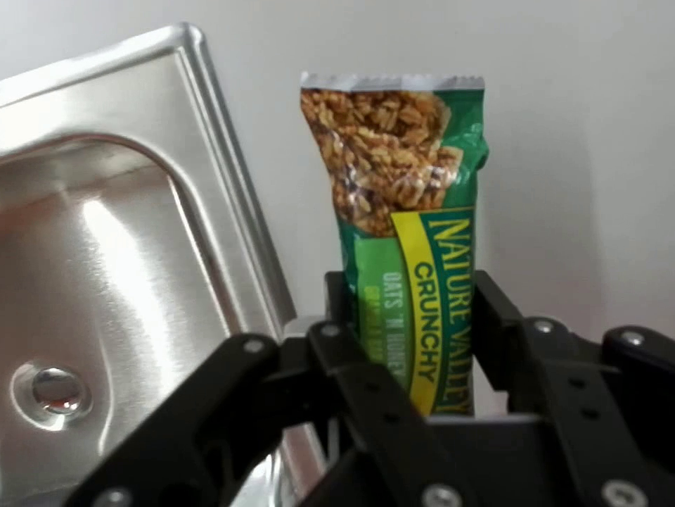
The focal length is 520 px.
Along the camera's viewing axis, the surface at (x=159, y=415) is 96 mm out.
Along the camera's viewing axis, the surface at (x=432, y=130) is 150 mm out.
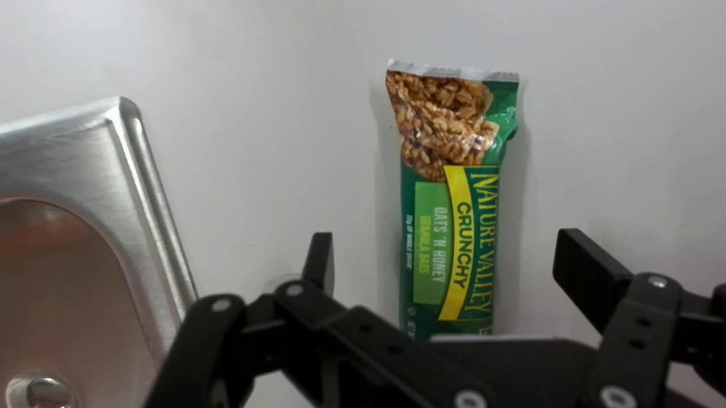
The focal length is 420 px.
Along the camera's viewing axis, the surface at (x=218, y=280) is 208 mm out.
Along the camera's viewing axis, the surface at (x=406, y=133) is 171 mm out.
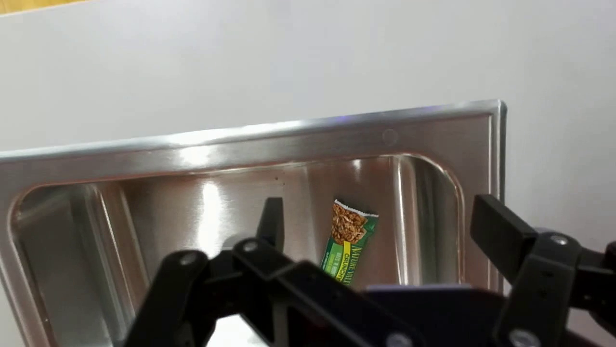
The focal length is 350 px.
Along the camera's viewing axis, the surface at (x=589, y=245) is 284 mm out.
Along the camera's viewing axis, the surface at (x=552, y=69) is 256 mm out.
